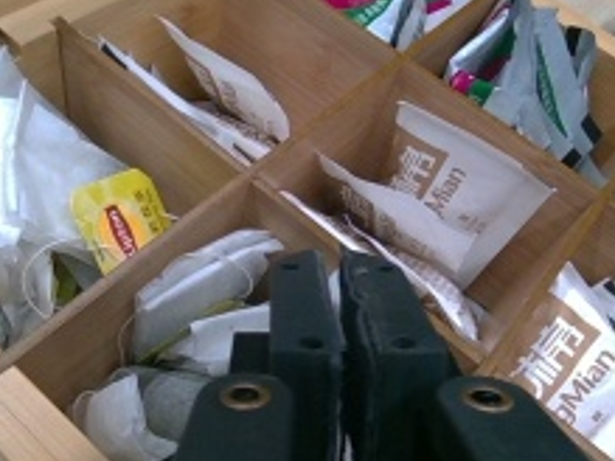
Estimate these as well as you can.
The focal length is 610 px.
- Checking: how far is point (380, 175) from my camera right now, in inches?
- 7.8 inches.
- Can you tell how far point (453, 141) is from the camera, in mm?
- 179 millimetres.
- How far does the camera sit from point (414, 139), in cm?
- 18.5 centimetres.
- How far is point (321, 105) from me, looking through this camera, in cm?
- 21.5 centimetres.
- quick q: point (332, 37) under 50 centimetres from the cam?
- Yes.
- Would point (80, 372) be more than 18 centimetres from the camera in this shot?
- No.
